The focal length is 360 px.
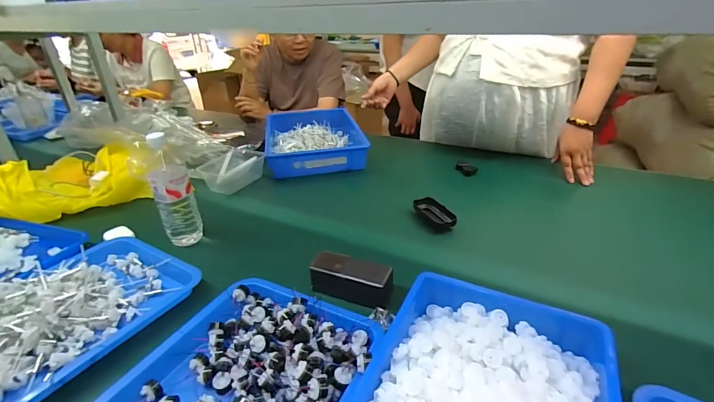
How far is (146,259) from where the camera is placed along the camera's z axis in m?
0.688

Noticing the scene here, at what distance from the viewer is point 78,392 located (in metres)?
0.474

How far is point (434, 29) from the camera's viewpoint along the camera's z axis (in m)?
0.365

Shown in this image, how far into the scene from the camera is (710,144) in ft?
5.065

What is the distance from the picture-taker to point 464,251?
0.930 meters

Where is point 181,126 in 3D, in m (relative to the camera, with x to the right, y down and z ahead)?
(-0.540, -0.229, 1.109)

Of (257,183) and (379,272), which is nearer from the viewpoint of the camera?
(379,272)

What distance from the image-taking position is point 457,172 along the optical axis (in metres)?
1.012

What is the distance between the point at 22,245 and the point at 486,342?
2.979ft

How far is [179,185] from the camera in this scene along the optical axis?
0.691 meters

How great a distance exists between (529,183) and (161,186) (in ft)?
2.824

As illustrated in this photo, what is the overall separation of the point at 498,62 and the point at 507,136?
217 millimetres

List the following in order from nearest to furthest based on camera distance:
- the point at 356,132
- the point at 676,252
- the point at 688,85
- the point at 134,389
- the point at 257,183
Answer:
1. the point at 134,389
2. the point at 676,252
3. the point at 257,183
4. the point at 356,132
5. the point at 688,85

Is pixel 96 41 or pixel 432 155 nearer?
pixel 432 155

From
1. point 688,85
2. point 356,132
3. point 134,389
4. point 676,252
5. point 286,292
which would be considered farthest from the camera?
point 688,85

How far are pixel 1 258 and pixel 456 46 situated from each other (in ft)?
3.793

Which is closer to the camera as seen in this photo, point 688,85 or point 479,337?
point 479,337

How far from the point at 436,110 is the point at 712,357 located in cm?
82.8

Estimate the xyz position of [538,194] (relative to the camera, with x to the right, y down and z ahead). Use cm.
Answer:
(46.4, -1.7, 92.3)

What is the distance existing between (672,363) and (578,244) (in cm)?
33.8

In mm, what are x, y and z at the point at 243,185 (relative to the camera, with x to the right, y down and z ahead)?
(-318, -45, 1014)

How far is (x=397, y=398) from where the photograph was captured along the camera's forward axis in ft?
1.255

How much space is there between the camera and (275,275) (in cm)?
91.3
